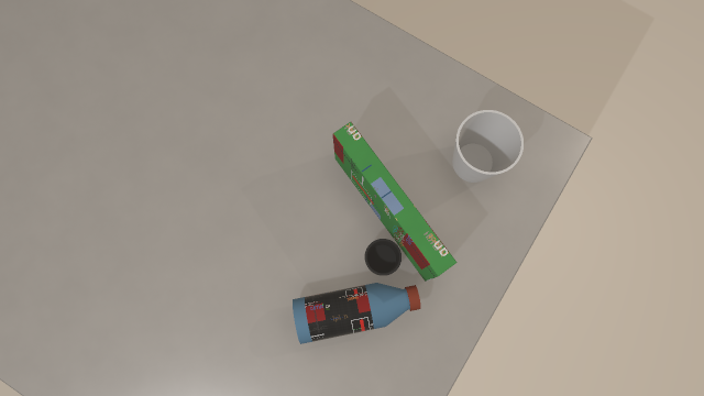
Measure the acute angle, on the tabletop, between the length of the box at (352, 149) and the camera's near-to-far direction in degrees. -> roughly 36°
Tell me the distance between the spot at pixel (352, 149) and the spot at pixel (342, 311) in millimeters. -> roughly 193 mm
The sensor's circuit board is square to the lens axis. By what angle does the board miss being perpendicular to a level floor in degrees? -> roughly 78°
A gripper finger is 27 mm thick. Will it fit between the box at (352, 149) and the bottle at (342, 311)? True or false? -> false
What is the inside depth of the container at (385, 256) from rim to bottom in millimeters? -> roughly 26 mm
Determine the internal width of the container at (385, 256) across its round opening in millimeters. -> roughly 41 mm
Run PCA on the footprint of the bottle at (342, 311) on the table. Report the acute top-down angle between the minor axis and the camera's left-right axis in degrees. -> roughly 78°
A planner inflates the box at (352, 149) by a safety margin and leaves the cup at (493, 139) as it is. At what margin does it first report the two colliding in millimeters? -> roughly 83 mm
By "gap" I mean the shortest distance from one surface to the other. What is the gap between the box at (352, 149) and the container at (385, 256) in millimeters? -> roughly 5 mm
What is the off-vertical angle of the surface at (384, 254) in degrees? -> roughly 90°
